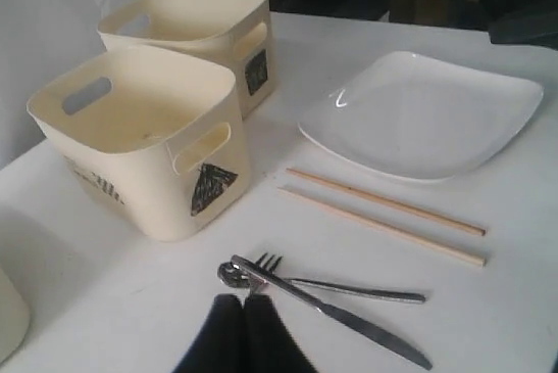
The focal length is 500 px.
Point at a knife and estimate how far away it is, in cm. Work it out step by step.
Position in the image: (371, 331)
Opposite edges: (232, 256), (431, 363)
Span in the image = sqrt((431 - 232)^2 + (363 - 256)^2) = 226 px
Physical span ≈ 20.6 cm
Depth = focal length * physical span / span in the image = 500 * 20.6 / 226 = 45.6 cm
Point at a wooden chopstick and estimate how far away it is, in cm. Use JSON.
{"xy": [344, 188], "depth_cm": 57.9}
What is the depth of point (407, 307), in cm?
45.0
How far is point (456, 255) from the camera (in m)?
0.47
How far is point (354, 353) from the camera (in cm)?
42.8
